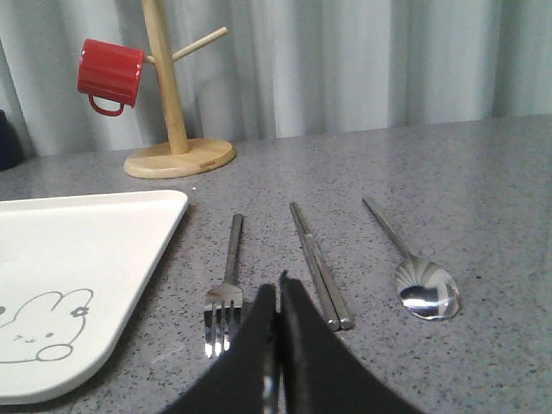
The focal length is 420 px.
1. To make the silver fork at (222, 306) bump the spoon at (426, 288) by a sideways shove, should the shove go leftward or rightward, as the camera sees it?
rightward
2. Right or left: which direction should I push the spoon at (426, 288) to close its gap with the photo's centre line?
left
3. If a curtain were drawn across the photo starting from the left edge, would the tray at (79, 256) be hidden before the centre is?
yes
